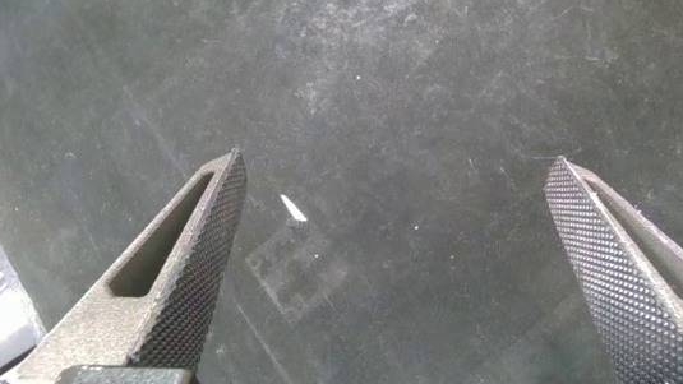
1. What's the range from the camera to the surface at (261, 97)? Report lengths in metres. No need to be exact.
0.27 metres.
2. What's the range from the camera to the surface at (300, 262)? Report lengths in metres. No need to be exact.
0.24 metres.
3. What's the range from the camera to the surface at (218, 116)? Report lengths in metres. No need to be exact.
0.28 metres.
4. What's the range from the camera to the surface at (419, 271)? Report lengths in metres. No need to be exact.
0.22 metres.
5. What's the range from the camera to the surface at (321, 306)? Report lengths in metres. No need to be exact.
0.23 metres.
6. What's the range from the camera to the surface at (14, 184)? Report lengths in metres. No need to be exact.
0.33 metres.
7. How far does the camera sit from the surface at (665, 46)? Report lengths in metres. No need to be exact.
0.19 metres.
8. Between the surface at (321, 306) and the surface at (419, 271), how far is it? Report lengths in metres. No need to be exact.
0.06 metres.
